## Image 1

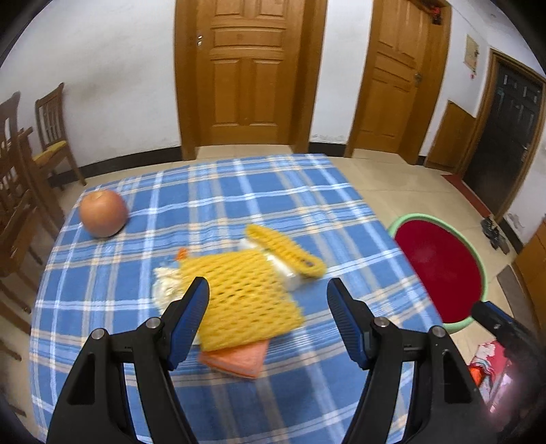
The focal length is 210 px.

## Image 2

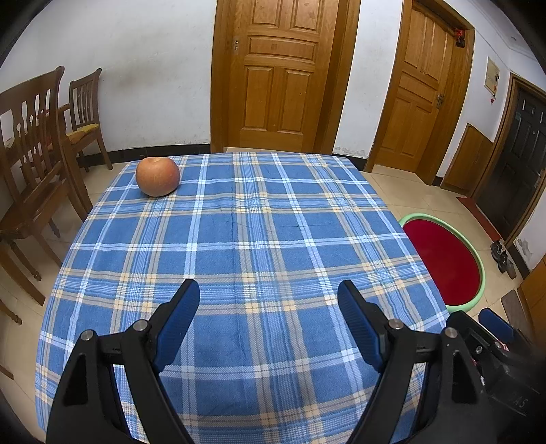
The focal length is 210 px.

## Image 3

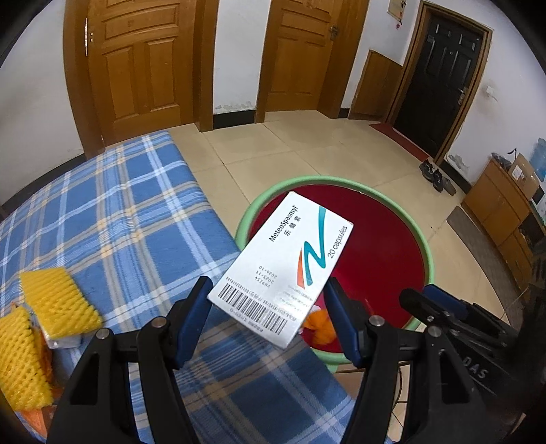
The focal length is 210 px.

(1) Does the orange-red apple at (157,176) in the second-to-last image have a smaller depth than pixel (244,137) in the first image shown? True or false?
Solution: true
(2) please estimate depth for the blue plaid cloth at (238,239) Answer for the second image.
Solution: about 26.6 centimeters
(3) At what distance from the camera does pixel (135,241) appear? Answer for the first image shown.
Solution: about 24.0 centimeters
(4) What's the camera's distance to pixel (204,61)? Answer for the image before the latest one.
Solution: about 105.2 centimeters
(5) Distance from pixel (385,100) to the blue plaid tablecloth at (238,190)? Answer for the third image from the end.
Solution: about 201.3 centimeters
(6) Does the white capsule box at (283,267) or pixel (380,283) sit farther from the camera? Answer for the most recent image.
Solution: pixel (380,283)
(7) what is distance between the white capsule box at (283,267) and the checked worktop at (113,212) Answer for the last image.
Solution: about 19.7 centimeters
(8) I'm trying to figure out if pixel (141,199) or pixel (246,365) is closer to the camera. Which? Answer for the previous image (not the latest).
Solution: pixel (246,365)
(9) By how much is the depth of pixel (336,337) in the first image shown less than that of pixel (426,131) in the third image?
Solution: 166.6 centimeters
